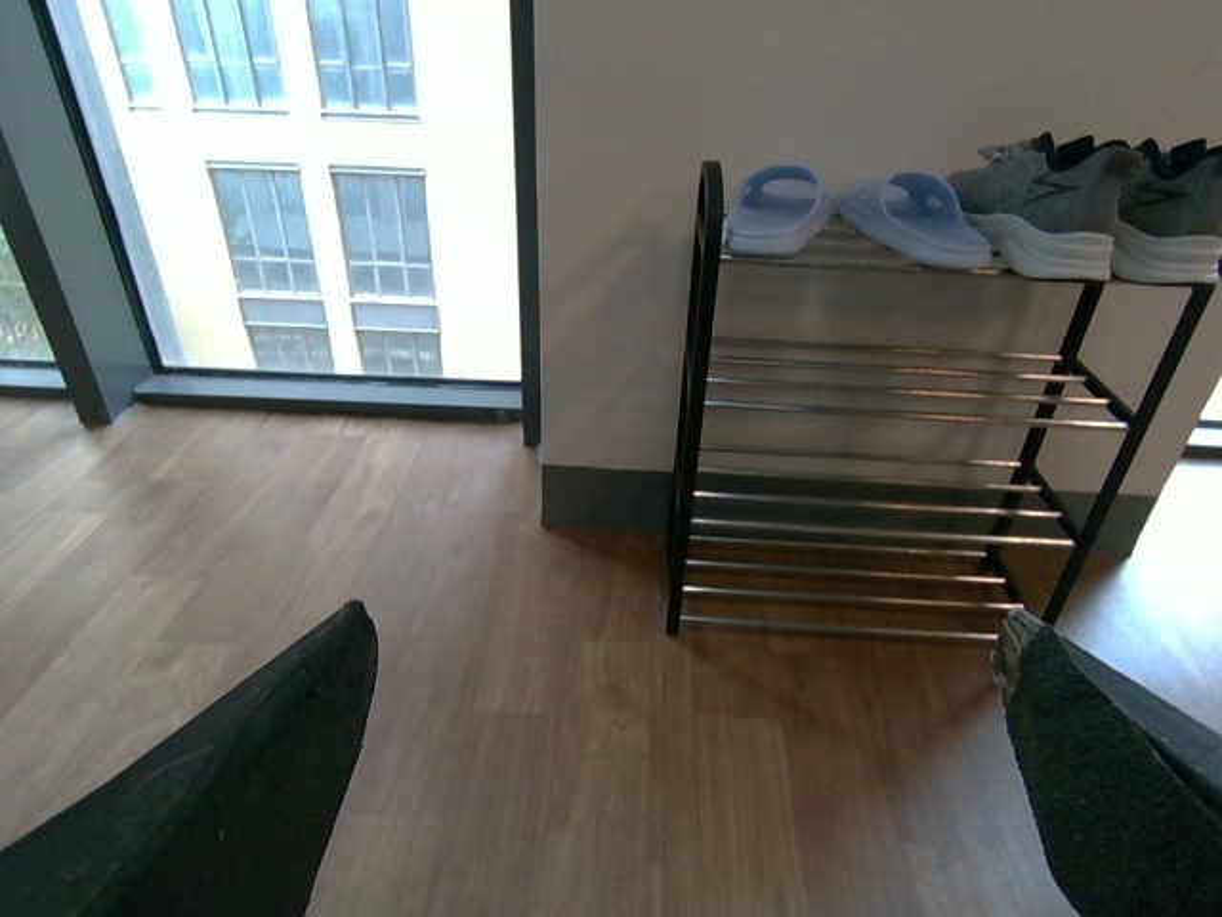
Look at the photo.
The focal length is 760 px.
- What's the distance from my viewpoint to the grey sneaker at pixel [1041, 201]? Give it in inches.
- 28.4 inches
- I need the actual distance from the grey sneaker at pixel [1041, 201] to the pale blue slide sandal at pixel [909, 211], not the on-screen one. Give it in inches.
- 4.8 inches
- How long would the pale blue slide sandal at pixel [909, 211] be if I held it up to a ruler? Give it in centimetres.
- 15.7 centimetres
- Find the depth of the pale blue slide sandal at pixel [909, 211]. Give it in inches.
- 31.1 inches
